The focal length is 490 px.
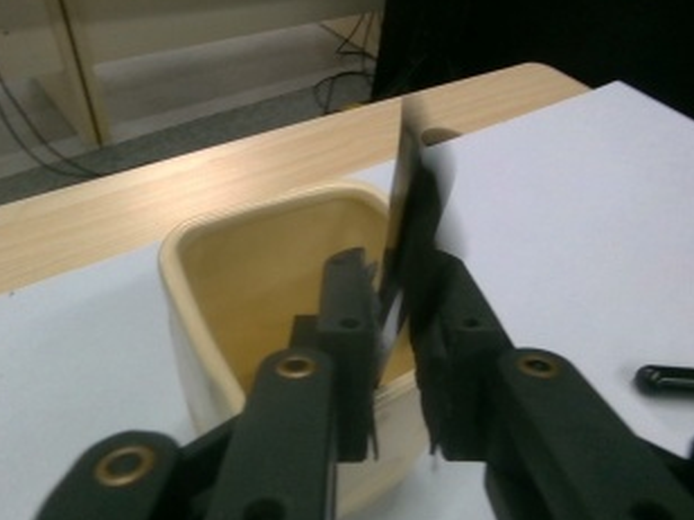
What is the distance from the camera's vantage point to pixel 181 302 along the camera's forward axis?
0.129 metres

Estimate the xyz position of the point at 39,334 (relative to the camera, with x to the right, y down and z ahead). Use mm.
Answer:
(-151, 36, 237)

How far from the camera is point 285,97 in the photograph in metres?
1.757

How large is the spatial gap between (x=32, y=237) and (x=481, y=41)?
4.327 ft

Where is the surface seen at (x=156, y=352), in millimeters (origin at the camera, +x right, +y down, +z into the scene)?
(-94, 45, 239)

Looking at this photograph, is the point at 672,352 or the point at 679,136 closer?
the point at 672,352

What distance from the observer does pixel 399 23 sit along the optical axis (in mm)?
1295

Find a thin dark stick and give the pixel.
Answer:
(411, 208)

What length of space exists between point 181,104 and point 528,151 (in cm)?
138.4

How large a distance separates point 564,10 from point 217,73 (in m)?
1.074

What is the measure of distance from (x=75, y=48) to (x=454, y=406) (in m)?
1.402

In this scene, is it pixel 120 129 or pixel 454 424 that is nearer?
pixel 454 424

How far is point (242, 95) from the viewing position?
5.574 ft

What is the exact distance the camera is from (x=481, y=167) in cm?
39.0

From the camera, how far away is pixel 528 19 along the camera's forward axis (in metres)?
1.189

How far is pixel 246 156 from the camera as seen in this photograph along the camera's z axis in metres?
0.391

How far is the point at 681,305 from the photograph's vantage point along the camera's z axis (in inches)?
12.33

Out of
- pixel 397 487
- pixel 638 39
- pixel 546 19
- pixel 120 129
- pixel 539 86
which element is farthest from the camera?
pixel 120 129
